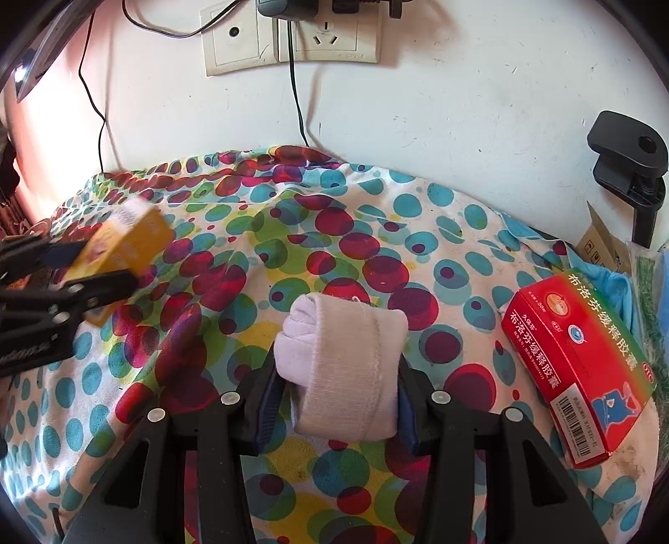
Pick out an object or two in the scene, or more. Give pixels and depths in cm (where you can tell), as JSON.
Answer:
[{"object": "rolled white sock", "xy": [345, 368], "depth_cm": 8.1}, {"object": "barcode", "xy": [575, 422]}]

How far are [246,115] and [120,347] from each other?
237mm

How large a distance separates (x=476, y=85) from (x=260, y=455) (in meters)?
0.281

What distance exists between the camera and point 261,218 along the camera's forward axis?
0.564 ft

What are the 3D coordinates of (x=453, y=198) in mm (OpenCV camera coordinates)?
(105, -77, 202)

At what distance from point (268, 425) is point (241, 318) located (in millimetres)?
77

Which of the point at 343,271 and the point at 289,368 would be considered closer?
the point at 289,368

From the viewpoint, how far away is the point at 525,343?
4.39 inches

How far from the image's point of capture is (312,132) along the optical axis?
0.701 ft

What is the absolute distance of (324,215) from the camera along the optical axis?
19.2 centimetres

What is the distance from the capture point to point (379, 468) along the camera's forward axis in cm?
9.3

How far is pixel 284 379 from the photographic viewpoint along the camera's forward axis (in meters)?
0.097

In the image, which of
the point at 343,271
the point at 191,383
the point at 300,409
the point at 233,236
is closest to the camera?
the point at 300,409

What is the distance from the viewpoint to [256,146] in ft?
0.784

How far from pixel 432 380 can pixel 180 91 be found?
1.178 feet

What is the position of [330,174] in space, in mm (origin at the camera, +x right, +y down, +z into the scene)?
(-4, -103, 225)

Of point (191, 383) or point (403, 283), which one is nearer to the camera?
point (191, 383)

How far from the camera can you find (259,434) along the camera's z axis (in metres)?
0.066
